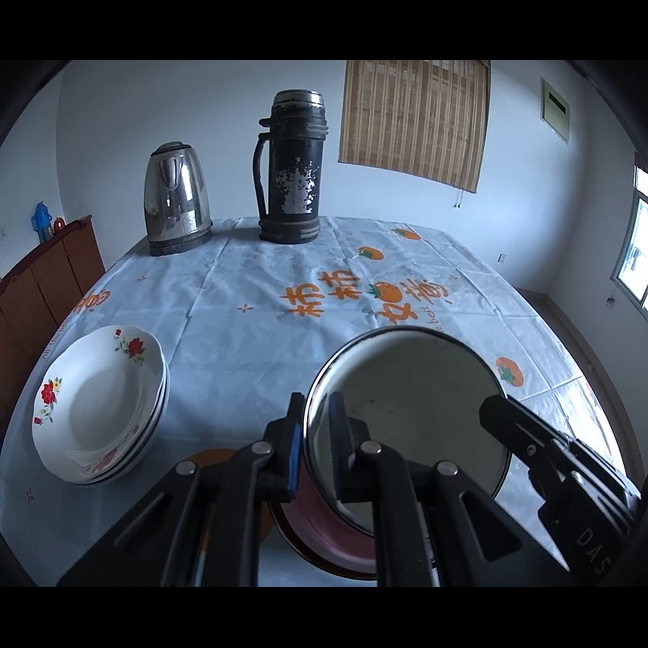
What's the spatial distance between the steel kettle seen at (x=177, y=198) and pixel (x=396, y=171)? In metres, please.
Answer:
1.655 meters
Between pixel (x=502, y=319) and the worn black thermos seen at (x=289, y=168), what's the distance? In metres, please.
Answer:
0.477 meters
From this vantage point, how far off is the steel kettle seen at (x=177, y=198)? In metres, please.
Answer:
0.391 meters
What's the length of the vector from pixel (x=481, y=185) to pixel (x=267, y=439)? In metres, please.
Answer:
2.359 meters
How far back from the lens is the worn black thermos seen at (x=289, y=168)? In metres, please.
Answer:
0.383 meters
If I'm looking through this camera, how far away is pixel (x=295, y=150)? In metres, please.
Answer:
0.359 meters
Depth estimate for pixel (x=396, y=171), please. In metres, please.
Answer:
1.452 meters
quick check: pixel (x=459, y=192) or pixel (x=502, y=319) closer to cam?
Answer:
pixel (x=502, y=319)
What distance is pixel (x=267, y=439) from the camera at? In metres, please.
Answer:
0.087 meters
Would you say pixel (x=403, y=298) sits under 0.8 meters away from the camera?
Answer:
yes
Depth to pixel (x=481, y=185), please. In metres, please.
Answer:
1.446 meters
